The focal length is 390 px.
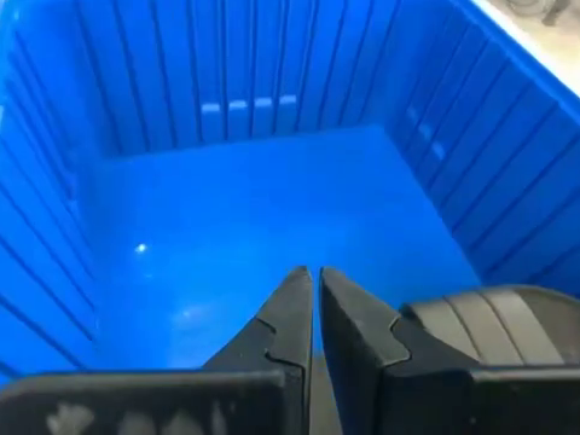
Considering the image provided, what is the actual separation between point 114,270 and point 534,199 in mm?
396

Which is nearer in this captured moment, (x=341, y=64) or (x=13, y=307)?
(x=13, y=307)

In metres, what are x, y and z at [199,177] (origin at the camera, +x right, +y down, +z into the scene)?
(-0.107, -0.048, 0.467)

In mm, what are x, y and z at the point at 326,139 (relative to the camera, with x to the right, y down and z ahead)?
(50, -105, 533)

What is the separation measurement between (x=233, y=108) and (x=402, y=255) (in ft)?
0.848

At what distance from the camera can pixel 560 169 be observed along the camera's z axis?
1.064 ft

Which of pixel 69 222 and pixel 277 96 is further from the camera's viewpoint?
pixel 277 96

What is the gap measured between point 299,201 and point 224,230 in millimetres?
96

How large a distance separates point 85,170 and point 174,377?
0.440 m

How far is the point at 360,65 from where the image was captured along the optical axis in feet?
1.561

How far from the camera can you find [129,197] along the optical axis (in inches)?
17.21

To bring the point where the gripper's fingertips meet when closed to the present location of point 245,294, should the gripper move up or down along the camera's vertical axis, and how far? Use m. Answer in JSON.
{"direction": "down", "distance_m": 0.057}

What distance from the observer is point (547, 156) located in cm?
33.4

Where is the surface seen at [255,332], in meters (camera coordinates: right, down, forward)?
(-0.006, 0.020, 0.069)

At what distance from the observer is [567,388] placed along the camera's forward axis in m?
0.037

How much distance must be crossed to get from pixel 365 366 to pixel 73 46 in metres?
0.400

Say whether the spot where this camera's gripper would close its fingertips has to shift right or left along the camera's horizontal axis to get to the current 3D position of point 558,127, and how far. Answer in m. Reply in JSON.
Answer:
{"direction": "right", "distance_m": 0.211}

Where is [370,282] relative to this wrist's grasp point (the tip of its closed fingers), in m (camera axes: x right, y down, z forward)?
(0.074, 0.049, 0.303)

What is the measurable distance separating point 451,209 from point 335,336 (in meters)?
0.408

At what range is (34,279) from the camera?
9.36 inches

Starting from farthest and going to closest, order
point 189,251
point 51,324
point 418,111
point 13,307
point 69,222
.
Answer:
point 418,111 → point 189,251 → point 69,222 → point 51,324 → point 13,307

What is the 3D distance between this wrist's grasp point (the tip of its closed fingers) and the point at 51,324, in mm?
220

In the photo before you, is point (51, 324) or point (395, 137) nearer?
point (51, 324)

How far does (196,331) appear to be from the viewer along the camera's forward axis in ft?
1.178

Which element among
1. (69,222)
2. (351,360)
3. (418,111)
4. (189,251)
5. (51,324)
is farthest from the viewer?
(418,111)

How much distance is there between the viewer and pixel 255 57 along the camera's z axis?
1.391ft

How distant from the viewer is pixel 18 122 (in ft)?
0.842
